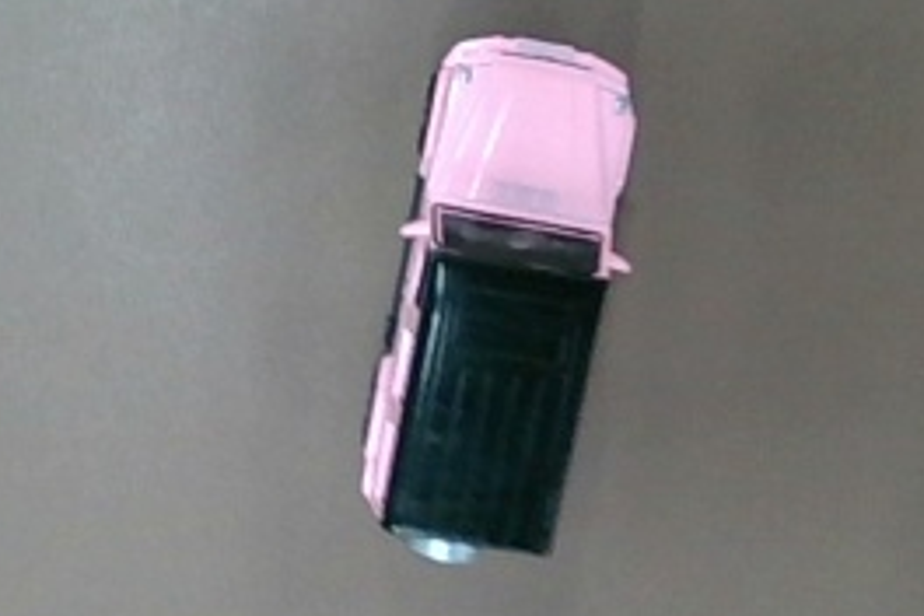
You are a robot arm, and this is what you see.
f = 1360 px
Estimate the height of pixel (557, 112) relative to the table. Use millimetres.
29
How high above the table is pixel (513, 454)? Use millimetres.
48
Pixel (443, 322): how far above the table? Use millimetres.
47
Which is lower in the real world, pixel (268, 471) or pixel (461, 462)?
pixel (268, 471)
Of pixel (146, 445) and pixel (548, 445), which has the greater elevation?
pixel (548, 445)
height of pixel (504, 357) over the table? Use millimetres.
48
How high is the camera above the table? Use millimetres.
357
